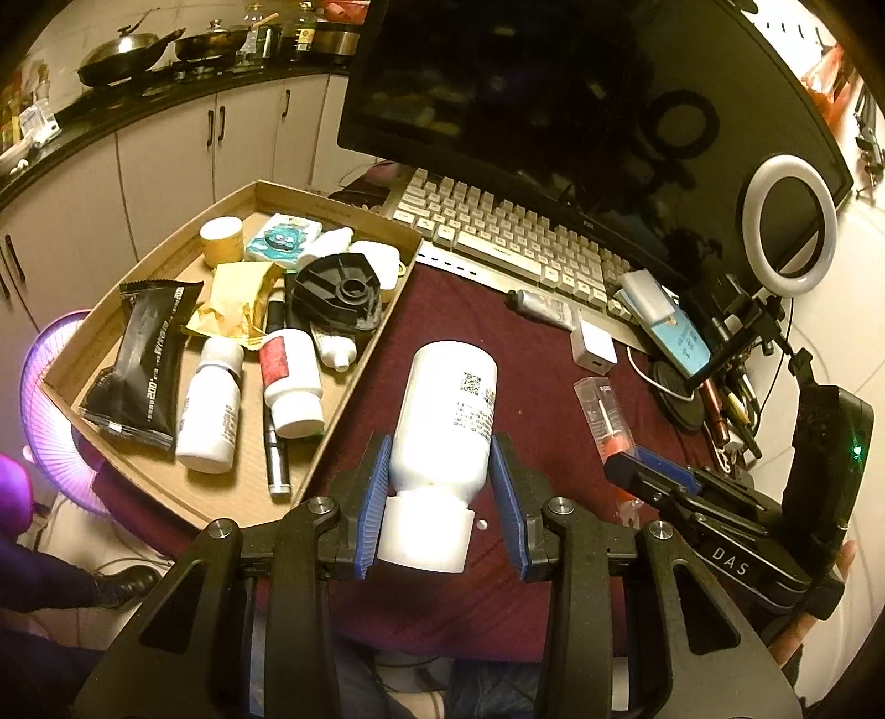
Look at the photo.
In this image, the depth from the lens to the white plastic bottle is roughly 0.110 meters.
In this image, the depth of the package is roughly 0.192 meters.
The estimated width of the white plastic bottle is 0.031 meters.
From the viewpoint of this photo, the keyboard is 0.378 meters away.
